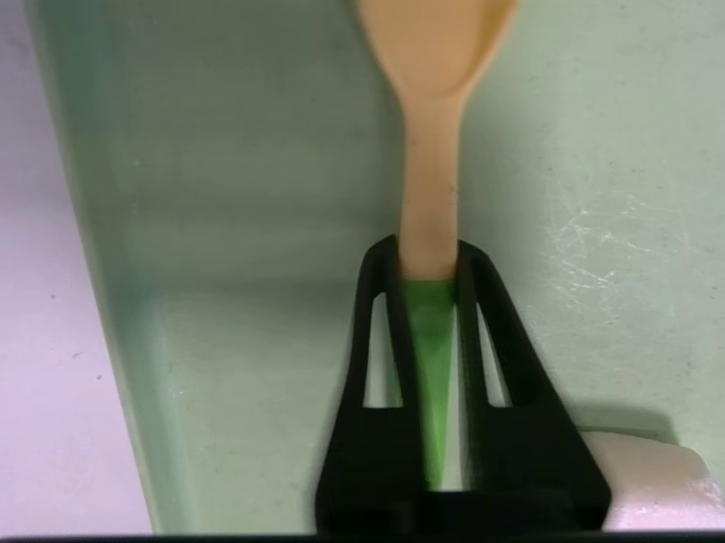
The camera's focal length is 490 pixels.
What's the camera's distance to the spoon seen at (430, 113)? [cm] ~9.3 centimeters
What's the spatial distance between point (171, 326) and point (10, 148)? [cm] ~5.6 centimeters
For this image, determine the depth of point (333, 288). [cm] ~12.8 centimeters
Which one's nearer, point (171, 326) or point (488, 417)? Point (488, 417)
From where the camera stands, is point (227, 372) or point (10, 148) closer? Point (10, 148)
